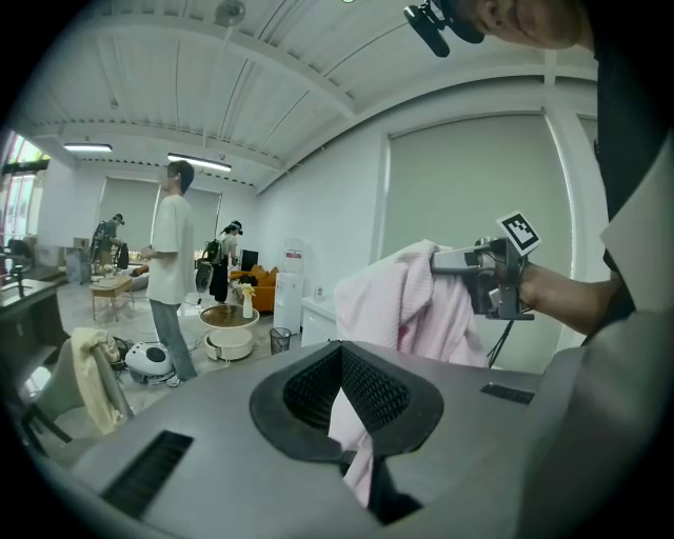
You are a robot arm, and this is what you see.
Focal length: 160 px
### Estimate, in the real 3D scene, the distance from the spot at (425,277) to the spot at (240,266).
4.62 meters.

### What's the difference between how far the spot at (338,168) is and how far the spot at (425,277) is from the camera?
1.71 meters.

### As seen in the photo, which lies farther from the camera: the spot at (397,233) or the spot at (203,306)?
The spot at (203,306).

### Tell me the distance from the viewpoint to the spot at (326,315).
1.07 meters.

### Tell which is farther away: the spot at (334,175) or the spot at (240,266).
The spot at (240,266).

